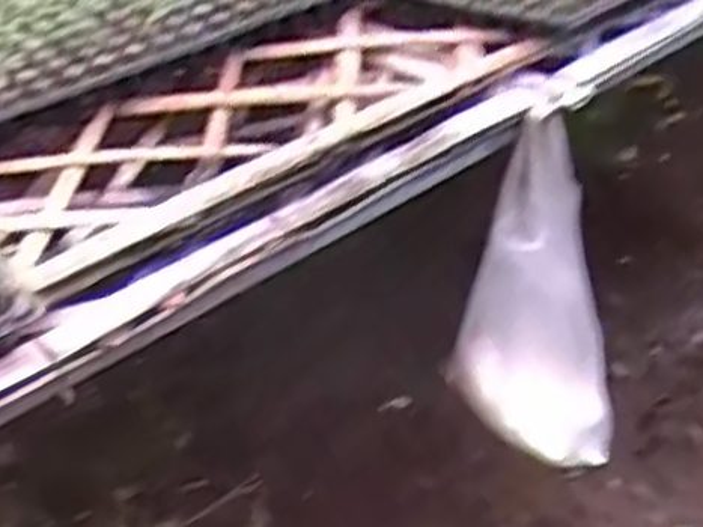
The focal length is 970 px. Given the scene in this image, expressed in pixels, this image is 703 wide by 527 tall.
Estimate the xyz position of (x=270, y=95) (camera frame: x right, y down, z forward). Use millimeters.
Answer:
(-81, -168, 972)

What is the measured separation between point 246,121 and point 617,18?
40.2 cm

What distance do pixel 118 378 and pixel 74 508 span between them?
0.892 feet

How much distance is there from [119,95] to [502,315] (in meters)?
0.467

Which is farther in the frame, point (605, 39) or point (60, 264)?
point (605, 39)

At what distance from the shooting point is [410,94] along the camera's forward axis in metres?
0.908

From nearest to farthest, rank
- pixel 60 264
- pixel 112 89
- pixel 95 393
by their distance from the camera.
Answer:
pixel 60 264 → pixel 112 89 → pixel 95 393

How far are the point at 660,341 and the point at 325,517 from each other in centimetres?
71.4

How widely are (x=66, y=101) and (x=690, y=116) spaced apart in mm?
1876

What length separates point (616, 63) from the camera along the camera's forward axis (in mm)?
1023

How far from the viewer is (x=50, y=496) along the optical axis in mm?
1591

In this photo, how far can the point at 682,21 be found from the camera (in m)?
1.060

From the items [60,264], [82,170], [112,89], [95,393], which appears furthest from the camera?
[95,393]

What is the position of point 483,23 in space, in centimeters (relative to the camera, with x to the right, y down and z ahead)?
(13.9, -25.2, 102.3)

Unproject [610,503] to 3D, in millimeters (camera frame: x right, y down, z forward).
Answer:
(423, 392, 1593)

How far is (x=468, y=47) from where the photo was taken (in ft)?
3.299

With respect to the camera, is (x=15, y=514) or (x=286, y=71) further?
(x=15, y=514)

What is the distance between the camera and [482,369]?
3.703 ft

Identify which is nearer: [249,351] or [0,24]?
[0,24]

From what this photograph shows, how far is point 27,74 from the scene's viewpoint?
0.946 meters

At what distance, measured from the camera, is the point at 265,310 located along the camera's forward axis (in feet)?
5.550

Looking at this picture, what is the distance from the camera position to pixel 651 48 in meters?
1.057

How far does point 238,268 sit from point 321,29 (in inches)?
16.45
